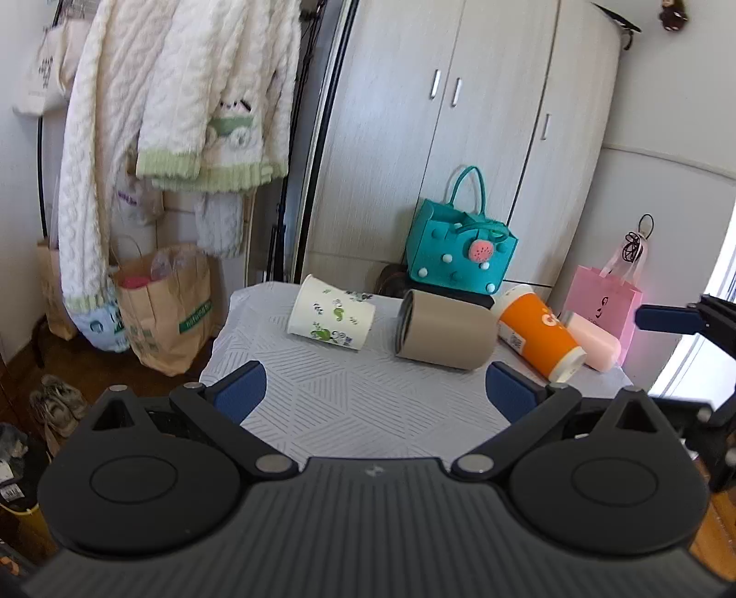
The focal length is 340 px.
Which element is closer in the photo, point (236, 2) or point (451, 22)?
point (236, 2)

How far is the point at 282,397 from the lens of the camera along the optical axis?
284mm

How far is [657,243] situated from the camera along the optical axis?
805 millimetres

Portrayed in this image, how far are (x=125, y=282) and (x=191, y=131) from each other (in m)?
0.607

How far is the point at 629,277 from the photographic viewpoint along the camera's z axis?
0.885 m

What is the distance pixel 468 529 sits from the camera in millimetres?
42

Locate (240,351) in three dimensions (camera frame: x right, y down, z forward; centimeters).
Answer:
(-12.9, 6.7, 31.3)

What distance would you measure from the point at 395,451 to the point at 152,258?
3.283 feet

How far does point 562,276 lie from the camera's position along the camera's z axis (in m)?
1.282

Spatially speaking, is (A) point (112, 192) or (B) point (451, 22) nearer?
(A) point (112, 192)

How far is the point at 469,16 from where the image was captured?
795mm

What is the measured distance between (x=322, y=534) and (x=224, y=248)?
1.064 m

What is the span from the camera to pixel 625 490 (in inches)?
1.62

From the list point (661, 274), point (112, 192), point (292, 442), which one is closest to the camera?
point (292, 442)

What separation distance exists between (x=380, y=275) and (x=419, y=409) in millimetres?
845

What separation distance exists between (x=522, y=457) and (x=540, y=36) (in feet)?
4.235

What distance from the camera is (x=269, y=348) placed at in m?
0.336

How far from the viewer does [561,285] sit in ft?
4.192

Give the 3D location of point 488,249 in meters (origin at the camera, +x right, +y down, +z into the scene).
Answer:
(0.322, -0.094, 0.915)

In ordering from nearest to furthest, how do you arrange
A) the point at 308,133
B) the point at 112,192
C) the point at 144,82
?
the point at 144,82 → the point at 112,192 → the point at 308,133

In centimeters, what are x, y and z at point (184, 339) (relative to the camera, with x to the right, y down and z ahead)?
(-56.2, 16.9, 90.6)

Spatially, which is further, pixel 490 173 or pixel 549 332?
pixel 490 173

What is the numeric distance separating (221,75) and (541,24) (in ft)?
3.427
